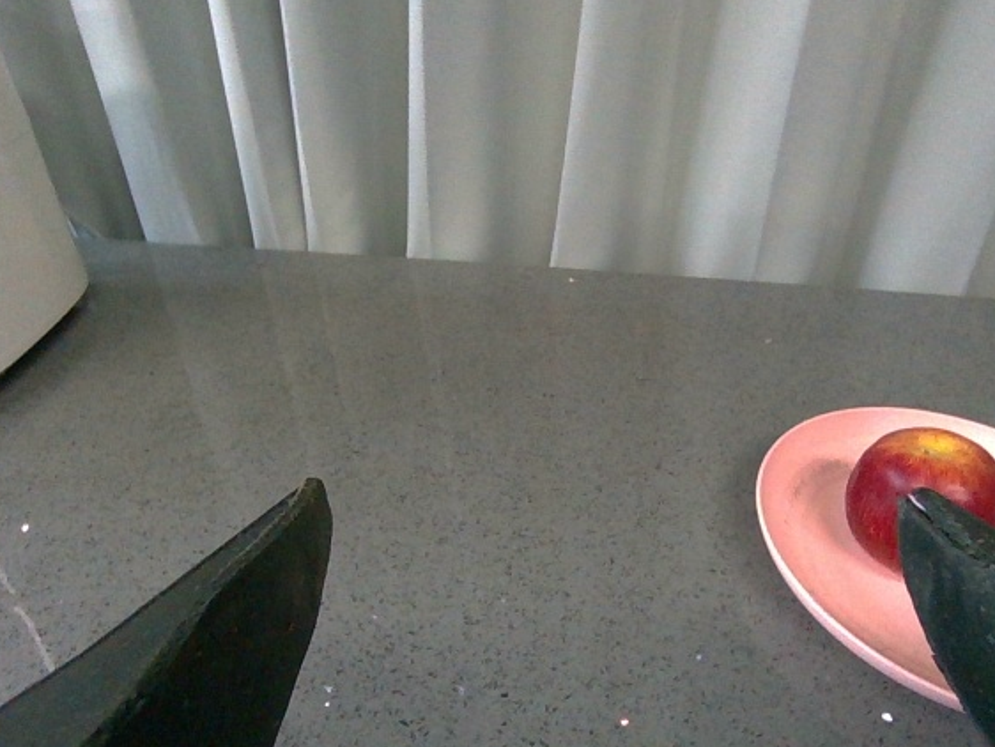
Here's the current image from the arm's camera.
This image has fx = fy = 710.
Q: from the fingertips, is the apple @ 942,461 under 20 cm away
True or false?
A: False.
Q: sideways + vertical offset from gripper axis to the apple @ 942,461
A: Right by 20.0 cm and down by 15.9 cm.
